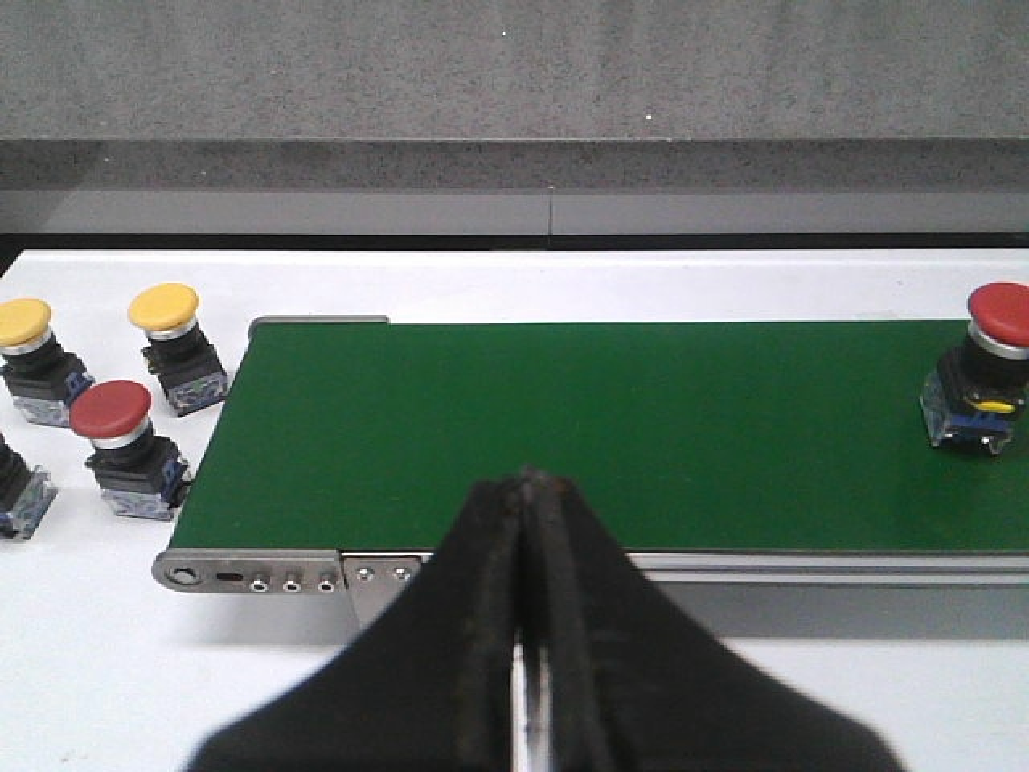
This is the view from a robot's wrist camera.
Input: The red button located at (108, 409) width?
(A) 0.076m (B) 0.037m
Output: (B)
